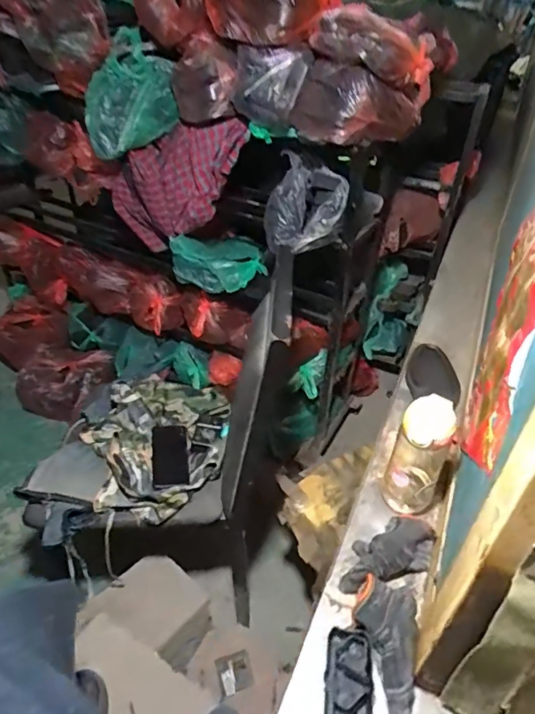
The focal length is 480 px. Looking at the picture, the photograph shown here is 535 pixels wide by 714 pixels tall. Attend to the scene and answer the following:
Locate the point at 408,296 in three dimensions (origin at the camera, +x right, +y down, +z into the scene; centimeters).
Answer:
(51.4, -22.2, 175.8)

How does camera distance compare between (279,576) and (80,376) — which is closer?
(279,576)

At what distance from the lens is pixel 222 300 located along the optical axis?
4.825 ft

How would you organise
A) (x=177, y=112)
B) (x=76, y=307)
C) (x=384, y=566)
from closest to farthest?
(x=384, y=566) < (x=177, y=112) < (x=76, y=307)

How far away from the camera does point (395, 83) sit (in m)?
0.985

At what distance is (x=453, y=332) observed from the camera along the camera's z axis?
3.847 feet

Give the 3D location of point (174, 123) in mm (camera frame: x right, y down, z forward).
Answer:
(-229, -577, 1191)

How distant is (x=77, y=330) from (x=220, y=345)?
2.150 feet

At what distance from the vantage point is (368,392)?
1.958 metres

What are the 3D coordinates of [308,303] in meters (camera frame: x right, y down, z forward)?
(0.114, -0.149, 1.340)

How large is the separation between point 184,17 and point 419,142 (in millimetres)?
806

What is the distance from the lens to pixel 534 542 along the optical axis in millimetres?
351

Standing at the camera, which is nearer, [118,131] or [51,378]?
[118,131]

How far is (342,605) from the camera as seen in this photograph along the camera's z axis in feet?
2.020

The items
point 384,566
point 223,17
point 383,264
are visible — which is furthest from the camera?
point 383,264

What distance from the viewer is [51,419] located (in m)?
1.838

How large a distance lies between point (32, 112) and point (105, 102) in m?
0.484

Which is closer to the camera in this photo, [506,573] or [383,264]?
[506,573]

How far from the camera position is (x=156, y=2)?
3.171 feet

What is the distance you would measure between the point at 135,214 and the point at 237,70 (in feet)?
1.808

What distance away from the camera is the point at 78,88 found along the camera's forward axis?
139.3cm

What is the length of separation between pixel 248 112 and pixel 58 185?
1.649 metres

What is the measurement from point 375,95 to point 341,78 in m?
0.076
